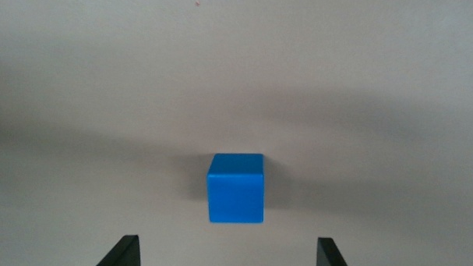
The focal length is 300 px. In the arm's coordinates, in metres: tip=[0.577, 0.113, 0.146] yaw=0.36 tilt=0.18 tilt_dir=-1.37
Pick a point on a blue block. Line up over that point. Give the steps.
Blue block: at (234, 178)
Spot straight below the gripper: (241, 164)
Gap right in the image ≈ -0.006 m
Gap up in the image ≈ -0.007 m
Image right, in the arm's axes = (cos(yaw), sin(yaw)) = (cos(0.36), sin(0.36)) = (0.936, 0.352)
Image up, in the arm's axes = (-sin(yaw), cos(yaw)) = (-0.352, 0.936)
Move = gap right × image right + gap up × image up = -0.006 × (0.936, 0.352) + (-0.007) × (-0.352, 0.936) = (-0.003, -0.009) m
Target = tip + move = (0.577, 0.113) + (-0.003, -0.009) = (0.574, 0.104) m
Distance to move = √((-0.003)² + (-0.009)²) = 0.009 m
Already lined up (within 0.02 m)? 0.009 < 0.02, so yes
